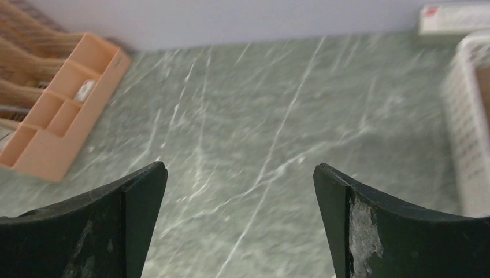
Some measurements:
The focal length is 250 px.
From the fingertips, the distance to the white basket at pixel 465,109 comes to 29.7 cm.
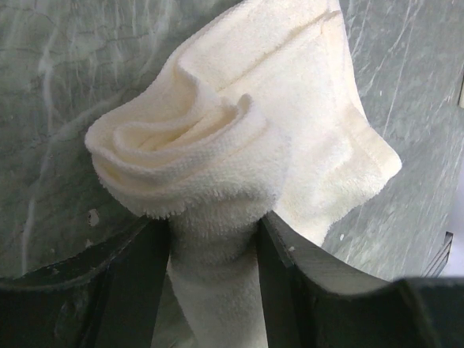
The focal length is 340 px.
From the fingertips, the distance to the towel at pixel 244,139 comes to 4.4 cm.
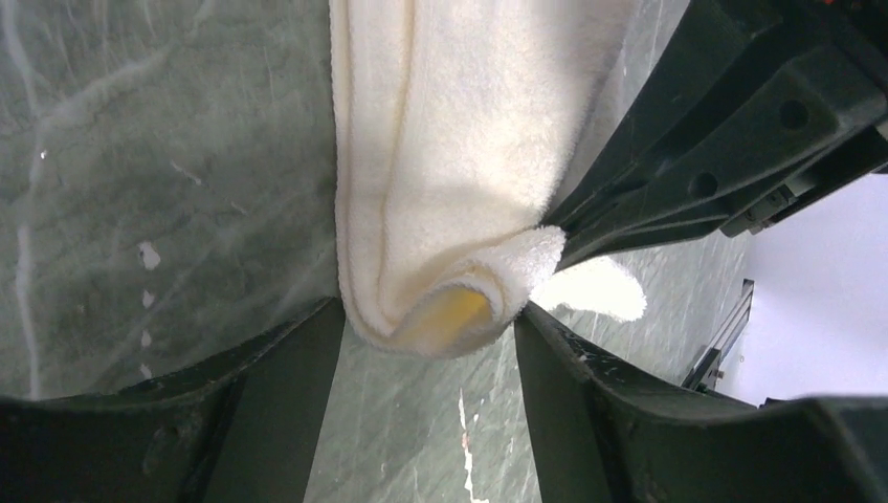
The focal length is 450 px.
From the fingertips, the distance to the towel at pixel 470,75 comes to 8.3 cm.
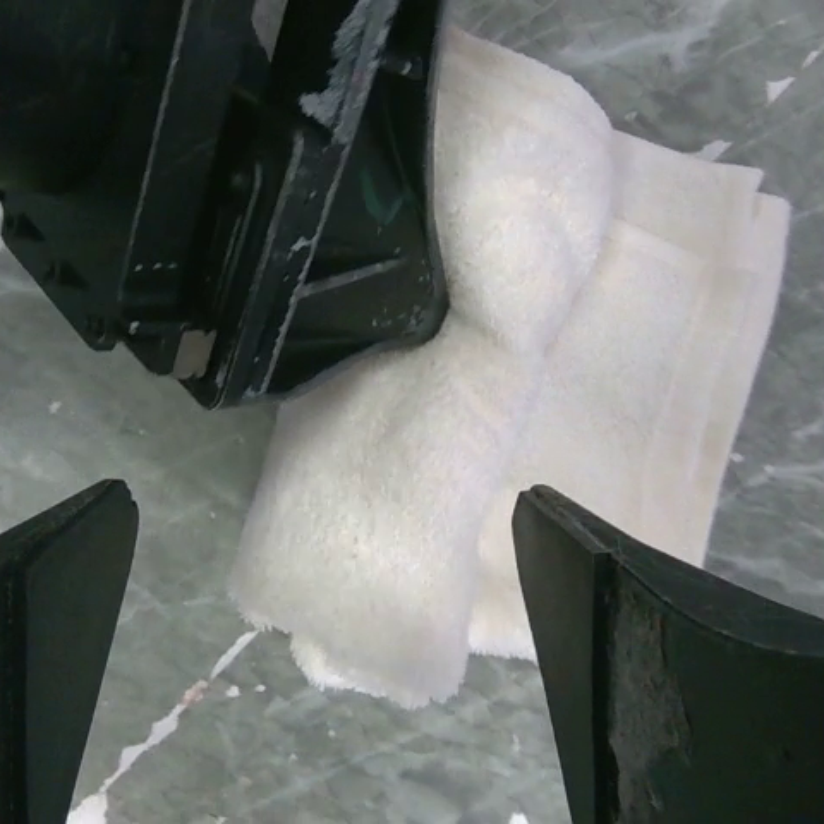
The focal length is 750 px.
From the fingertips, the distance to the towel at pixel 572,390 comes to 10.9 cm.
